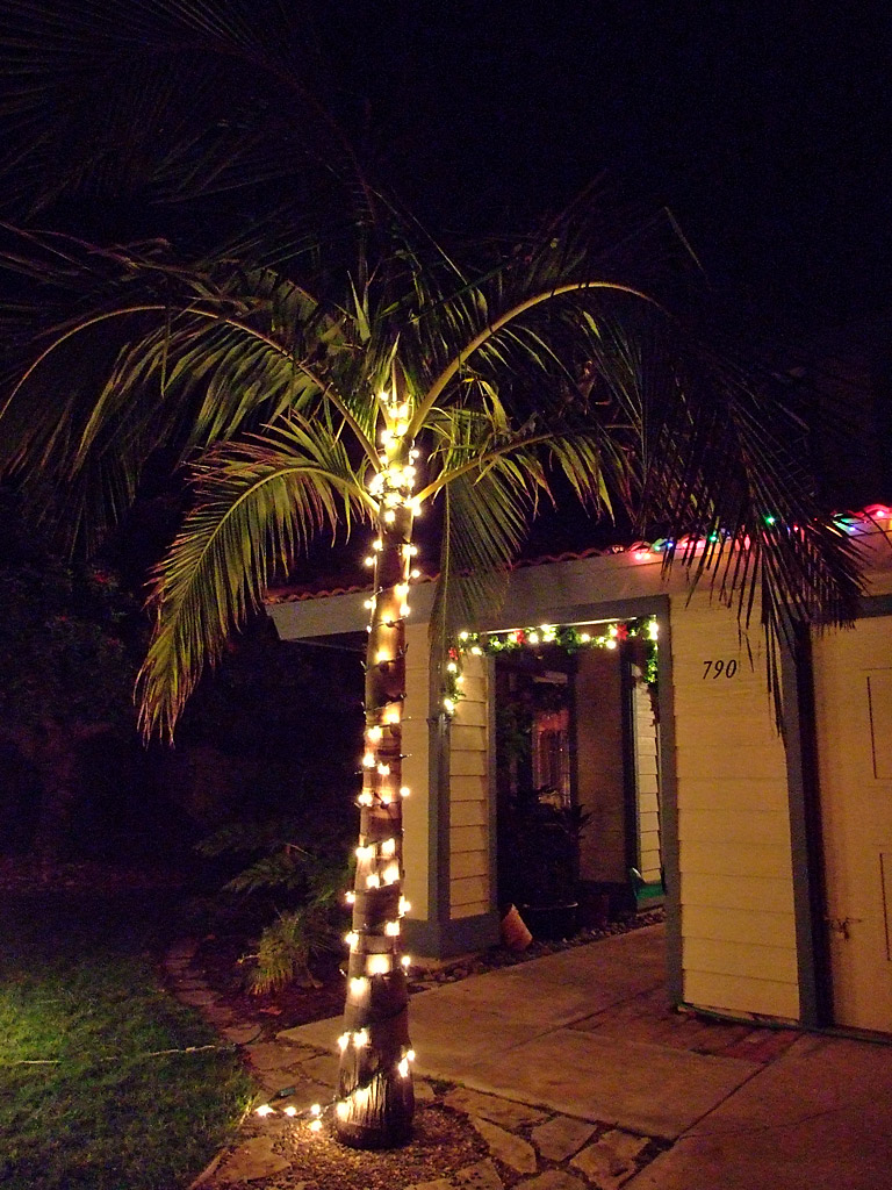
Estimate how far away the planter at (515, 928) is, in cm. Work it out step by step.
Edge pixels: (508, 908), (530, 947)
Physical size ≈ 37.2 cm
Size in the image = √((530 - 508)² + (947 - 908)²) = 45 px
Focal length ≈ 950 px
Distance from the camera = focal length · physical size / size in the image = 950 · 37.2 / 45 = 785.3 cm
